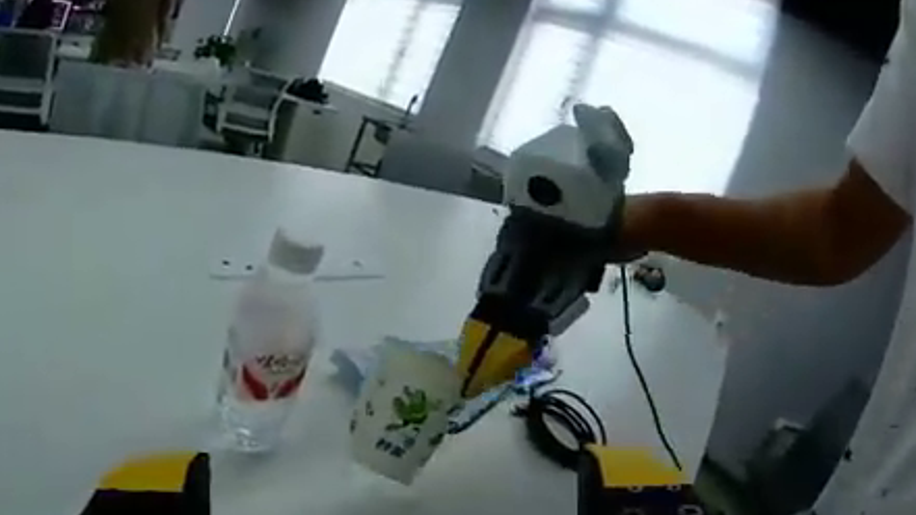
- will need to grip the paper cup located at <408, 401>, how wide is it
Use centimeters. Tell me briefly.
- roughly 5.8 centimeters
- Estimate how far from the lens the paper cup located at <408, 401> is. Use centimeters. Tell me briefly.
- About 25.0 centimeters from the camera.
